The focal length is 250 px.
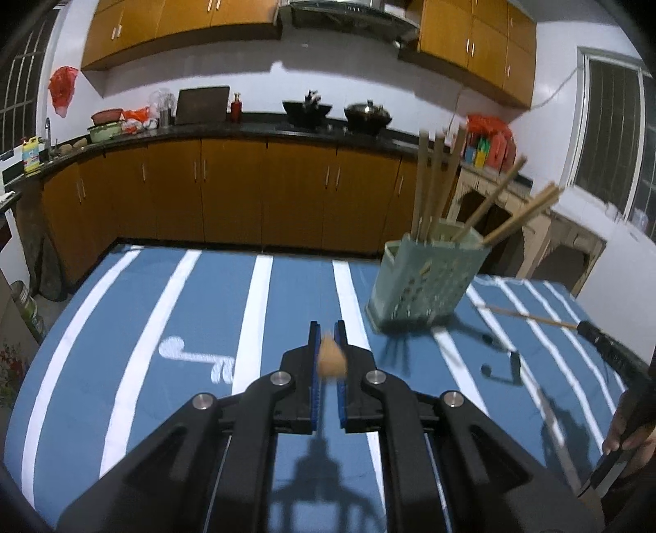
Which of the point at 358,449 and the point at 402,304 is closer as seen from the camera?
the point at 358,449

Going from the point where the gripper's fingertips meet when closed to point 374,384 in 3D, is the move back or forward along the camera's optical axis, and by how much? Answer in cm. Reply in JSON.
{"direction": "back", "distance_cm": 5.5}

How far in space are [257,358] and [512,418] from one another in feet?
1.121

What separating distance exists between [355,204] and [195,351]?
1365 mm

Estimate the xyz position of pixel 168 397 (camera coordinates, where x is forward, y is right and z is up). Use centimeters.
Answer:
(19.8, -16.6, -13.6)

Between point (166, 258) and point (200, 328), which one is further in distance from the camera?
point (166, 258)

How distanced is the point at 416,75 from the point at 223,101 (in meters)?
1.517

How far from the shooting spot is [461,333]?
1.153 feet

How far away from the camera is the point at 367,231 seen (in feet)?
5.291

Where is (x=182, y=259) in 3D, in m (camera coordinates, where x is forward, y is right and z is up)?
(0.391, -0.255, 0.015)

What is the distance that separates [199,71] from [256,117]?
66.7cm

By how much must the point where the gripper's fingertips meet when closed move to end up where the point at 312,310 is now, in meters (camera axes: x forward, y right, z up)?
(0.222, -0.021, -0.025)

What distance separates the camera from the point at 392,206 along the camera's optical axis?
1.520 meters

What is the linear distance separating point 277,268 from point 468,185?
4.469 feet

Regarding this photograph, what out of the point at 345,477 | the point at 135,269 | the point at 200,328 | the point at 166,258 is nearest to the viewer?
the point at 345,477

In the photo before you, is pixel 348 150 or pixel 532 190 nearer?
pixel 348 150

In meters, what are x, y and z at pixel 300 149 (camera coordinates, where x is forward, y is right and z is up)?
(1.270, -0.147, 0.645)

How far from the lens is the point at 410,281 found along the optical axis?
0.283 meters

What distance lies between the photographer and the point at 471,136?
1674 mm

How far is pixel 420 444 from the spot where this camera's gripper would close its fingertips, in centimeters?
8.5

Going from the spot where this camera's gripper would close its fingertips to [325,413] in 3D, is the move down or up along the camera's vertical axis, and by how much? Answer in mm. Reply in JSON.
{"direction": "down", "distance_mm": 113}

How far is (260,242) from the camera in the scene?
1.584 metres

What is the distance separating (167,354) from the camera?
24.1cm

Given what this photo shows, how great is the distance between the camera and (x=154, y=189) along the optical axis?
126.3cm

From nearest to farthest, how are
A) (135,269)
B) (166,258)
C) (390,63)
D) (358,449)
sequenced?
(358,449), (135,269), (166,258), (390,63)

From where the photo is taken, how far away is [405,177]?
1415 mm

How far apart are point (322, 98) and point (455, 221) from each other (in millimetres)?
1299
